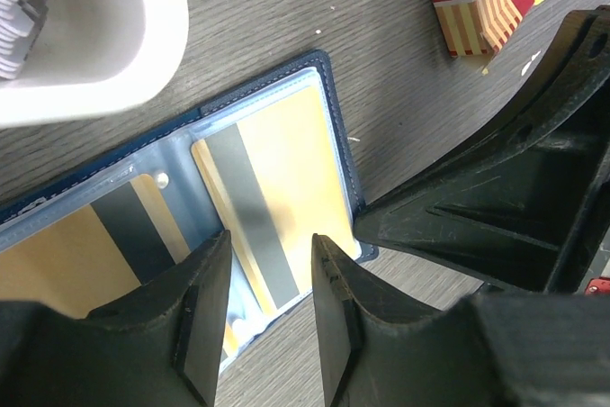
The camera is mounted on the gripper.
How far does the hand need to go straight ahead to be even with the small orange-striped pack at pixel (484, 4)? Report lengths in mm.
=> 98 millimeters
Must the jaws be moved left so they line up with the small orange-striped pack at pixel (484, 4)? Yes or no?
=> No
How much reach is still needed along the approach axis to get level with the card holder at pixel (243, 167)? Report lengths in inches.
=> 0.8 inches
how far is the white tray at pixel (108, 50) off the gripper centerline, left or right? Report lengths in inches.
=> Left: 0.9 inches
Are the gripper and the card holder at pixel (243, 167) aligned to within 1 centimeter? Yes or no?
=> No
